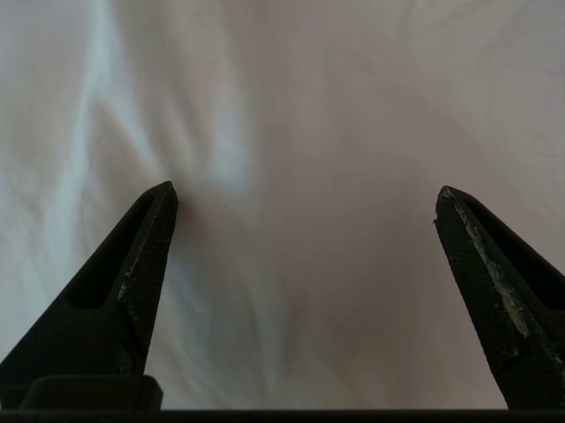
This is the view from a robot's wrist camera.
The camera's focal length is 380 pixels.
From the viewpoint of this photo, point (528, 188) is 0.27 m away.
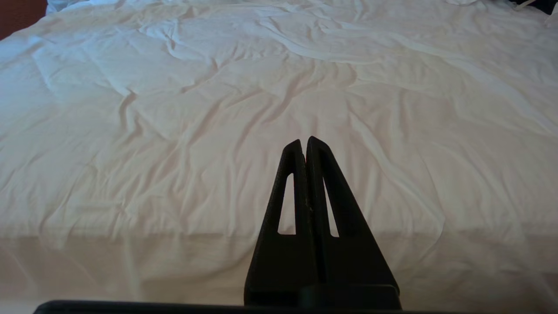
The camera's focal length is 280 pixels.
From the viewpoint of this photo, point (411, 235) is 0.35 m away.
